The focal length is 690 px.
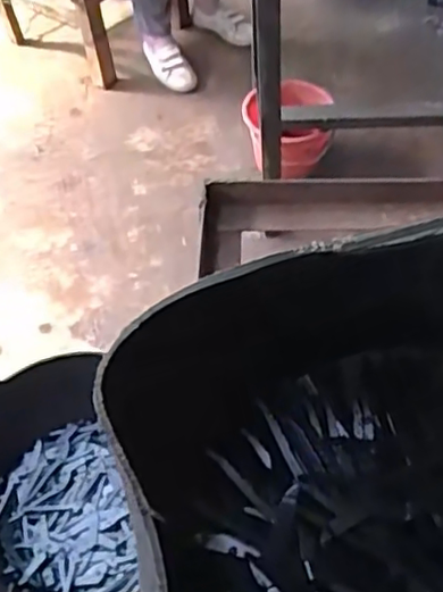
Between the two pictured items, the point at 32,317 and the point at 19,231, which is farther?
the point at 19,231

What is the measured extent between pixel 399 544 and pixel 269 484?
94 mm

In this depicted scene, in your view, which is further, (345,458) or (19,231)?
(19,231)

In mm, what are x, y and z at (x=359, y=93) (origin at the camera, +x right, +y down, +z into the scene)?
(387, -568, 1907)

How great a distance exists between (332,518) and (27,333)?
3.708 feet

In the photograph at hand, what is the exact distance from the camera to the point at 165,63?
1949 mm

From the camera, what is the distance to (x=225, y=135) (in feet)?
5.919

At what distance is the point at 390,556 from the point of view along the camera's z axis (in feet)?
1.476

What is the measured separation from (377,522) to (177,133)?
4.842 feet

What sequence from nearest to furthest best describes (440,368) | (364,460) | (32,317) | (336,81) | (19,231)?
(364,460), (440,368), (32,317), (19,231), (336,81)

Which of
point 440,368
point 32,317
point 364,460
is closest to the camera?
point 364,460

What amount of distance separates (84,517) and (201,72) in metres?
1.409

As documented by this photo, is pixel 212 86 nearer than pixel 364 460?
No

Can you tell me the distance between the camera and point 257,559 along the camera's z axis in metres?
0.459

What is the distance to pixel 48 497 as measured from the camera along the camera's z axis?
1.156 meters

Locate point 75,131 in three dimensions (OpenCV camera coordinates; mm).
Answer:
(-422, -479, 2022)

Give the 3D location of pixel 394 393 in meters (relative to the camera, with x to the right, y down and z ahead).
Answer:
(0.143, 0.080, 0.568)

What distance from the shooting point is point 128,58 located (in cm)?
213.1

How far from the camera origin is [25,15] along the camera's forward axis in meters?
2.091

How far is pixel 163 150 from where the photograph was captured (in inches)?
70.42

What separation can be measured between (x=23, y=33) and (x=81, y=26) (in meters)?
0.297

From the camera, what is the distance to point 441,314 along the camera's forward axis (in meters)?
0.536

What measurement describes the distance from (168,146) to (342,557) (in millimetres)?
1467
